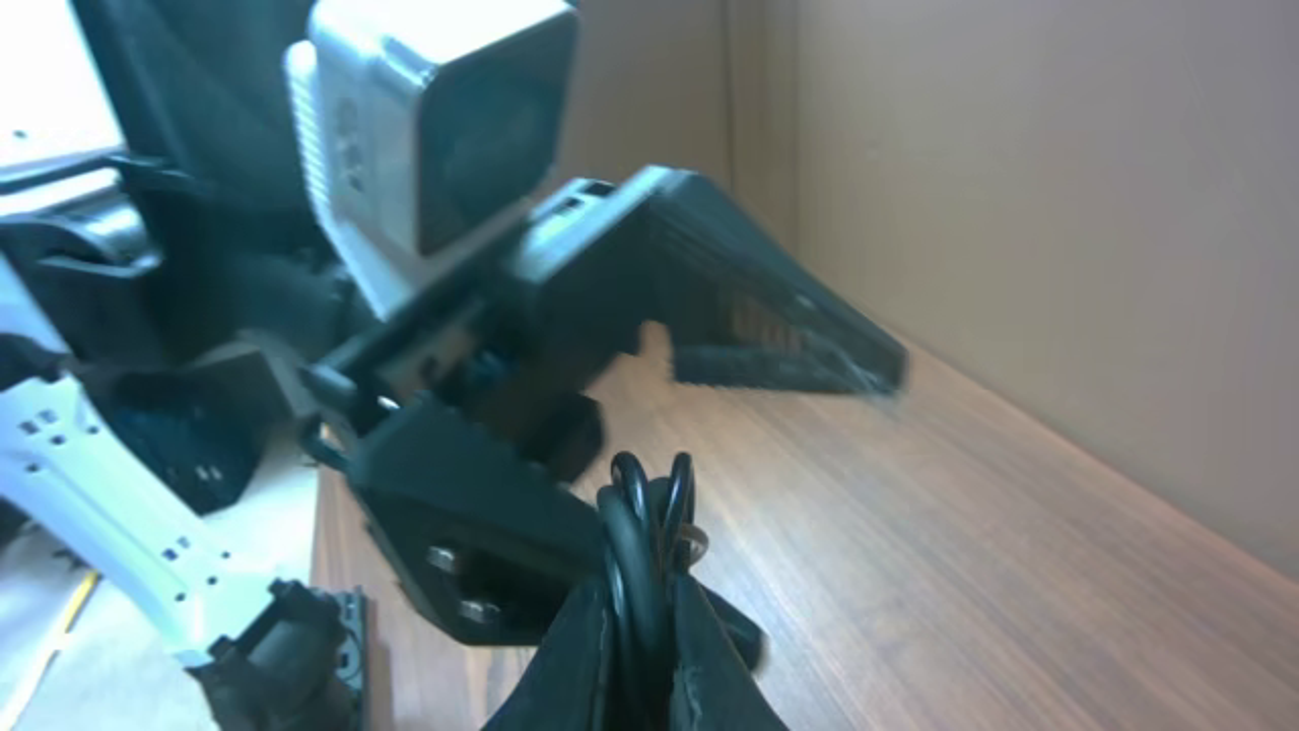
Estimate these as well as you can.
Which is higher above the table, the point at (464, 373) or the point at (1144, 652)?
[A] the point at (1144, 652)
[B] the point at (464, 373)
[B]
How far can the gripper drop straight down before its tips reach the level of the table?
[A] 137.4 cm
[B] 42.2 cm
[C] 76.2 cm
[B]
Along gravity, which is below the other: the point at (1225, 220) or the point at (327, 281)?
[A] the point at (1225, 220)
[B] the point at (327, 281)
[A]
